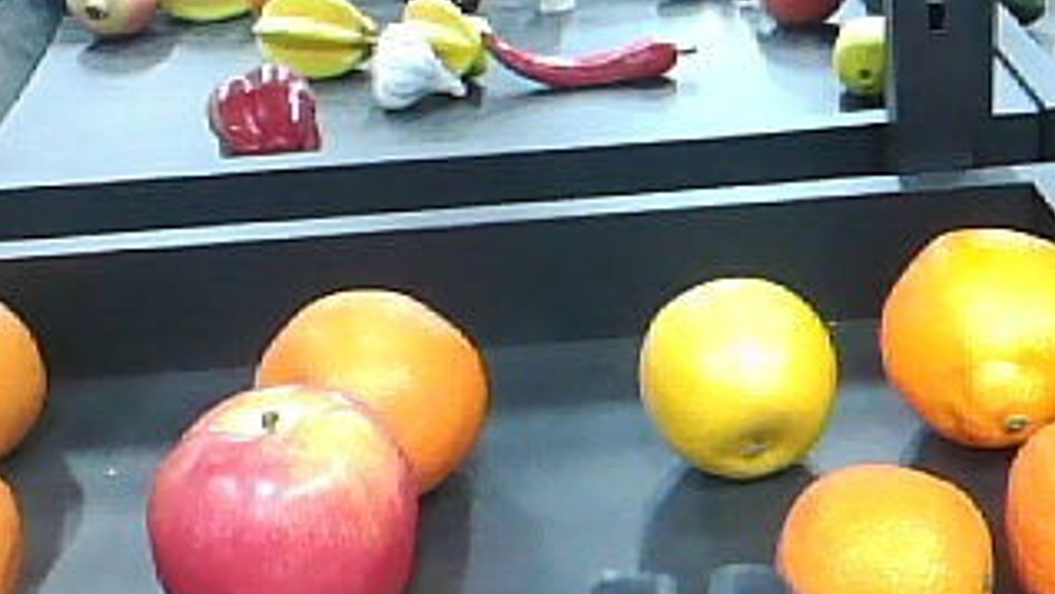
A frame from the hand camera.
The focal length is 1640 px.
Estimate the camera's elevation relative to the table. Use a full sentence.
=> The lens's height over the table is 358 mm.
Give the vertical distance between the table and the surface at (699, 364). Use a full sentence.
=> Measured up from the table, the surface at (699, 364) is at 59 mm.
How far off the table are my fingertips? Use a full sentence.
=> The tool tip's height over the table is 282 mm.
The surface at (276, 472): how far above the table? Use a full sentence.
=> Measured up from the table, the surface at (276, 472) is at 78 mm.
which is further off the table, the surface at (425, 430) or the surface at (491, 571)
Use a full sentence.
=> The one that's higher is the surface at (425, 430).
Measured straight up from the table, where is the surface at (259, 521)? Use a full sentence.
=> Relative to the table, the height of the surface at (259, 521) is 66 mm.
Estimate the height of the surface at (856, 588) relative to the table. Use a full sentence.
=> Relative to the table, the height of the surface at (856, 588) is 48 mm.
